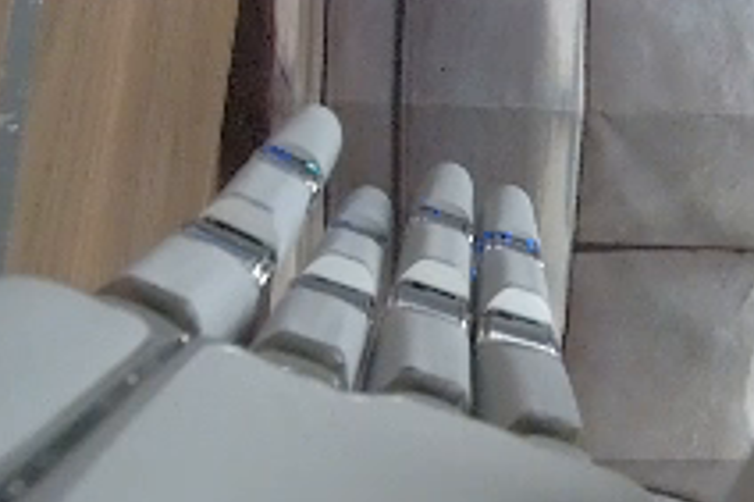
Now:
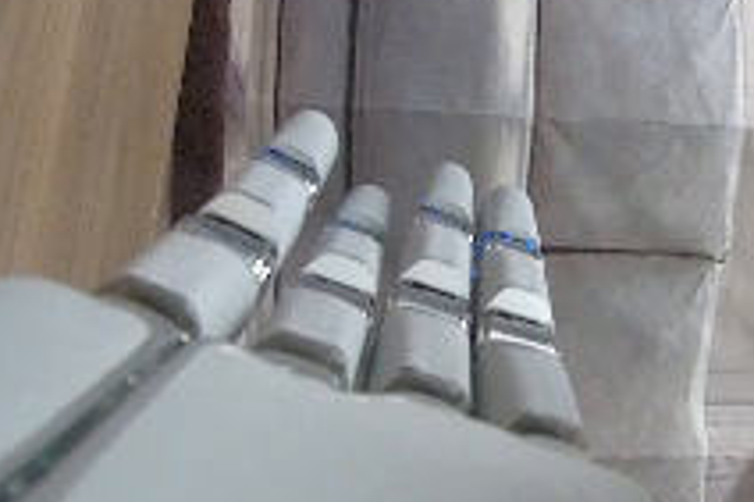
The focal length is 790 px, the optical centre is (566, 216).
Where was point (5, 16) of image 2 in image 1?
[64, 11]
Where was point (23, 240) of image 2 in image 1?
[82, 241]
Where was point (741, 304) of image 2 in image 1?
out of view
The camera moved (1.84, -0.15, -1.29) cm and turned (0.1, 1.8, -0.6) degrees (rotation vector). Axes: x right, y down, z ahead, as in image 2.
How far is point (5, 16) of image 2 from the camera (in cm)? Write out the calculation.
Same point in image 1: (64, 11)
Lens distortion: small, but non-square pixels can throw off triangulation
Depth ≈ 29.5 cm
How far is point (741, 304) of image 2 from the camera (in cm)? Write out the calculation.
Same point in image 1: out of view, so can't triangulate
Depth ≈ 59.5 cm
